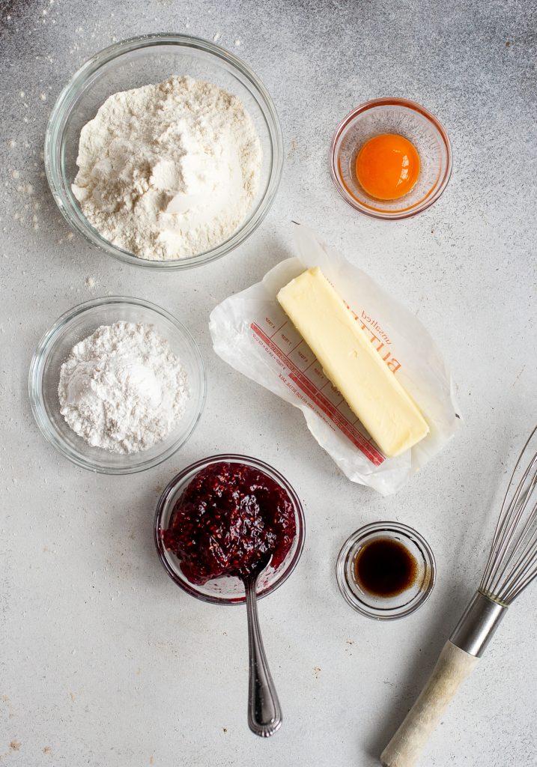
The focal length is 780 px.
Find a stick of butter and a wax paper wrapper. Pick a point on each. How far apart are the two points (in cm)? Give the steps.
Stick of butter: at (352, 362), depth ≈ 45.8 cm
Wax paper wrapper: at (306, 380), depth ≈ 47.9 cm
Gap in the image plane ≈ 2.8 cm
Depth gap = 47.9 - 45.8 = 2.1 cm
Straight-line distance = √(gap in the image plane² + depth gap²) = √(2.8² + 2.1²) = 3.5 cm
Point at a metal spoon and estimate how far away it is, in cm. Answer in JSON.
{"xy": [259, 667], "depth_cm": 42.4}
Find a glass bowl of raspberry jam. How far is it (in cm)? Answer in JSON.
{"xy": [228, 583], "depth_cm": 47.2}
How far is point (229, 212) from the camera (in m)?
0.452
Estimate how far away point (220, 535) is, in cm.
43.1
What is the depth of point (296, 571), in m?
0.487
